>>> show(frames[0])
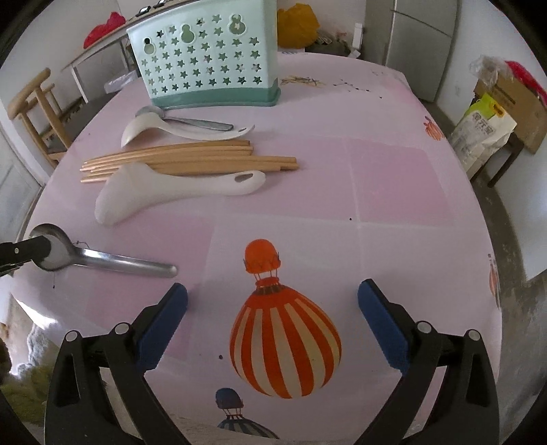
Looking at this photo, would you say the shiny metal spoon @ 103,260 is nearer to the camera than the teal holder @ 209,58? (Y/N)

Y

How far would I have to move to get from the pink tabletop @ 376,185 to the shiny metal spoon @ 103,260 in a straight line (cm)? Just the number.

22.7

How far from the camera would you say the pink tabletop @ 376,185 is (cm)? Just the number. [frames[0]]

15.3

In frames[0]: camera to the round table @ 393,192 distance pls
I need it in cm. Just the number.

15.0

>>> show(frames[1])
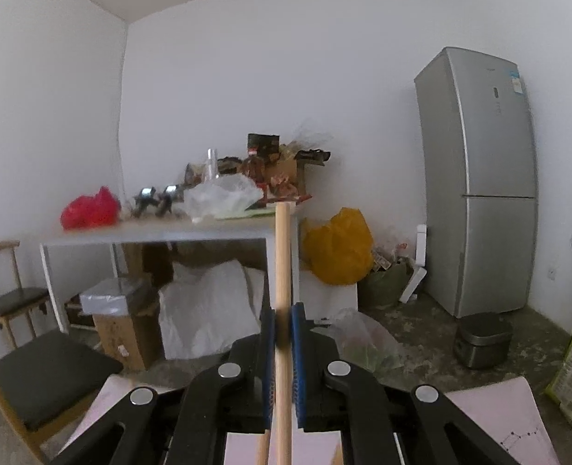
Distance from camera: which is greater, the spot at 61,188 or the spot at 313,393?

spot at 61,188

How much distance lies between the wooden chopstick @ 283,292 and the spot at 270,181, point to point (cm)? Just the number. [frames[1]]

156.7

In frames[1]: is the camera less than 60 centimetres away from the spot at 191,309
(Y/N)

N

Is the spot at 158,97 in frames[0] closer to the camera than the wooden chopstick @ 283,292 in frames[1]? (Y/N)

N

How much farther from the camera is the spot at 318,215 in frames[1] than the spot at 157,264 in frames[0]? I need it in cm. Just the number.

188.0

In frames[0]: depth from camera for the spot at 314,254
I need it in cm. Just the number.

12.7

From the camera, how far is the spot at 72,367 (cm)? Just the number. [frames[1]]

51.5

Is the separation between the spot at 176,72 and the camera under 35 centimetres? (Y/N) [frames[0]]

Y

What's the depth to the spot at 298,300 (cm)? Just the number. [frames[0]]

11.2

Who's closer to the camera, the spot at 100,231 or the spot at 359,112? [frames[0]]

spot at 100,231

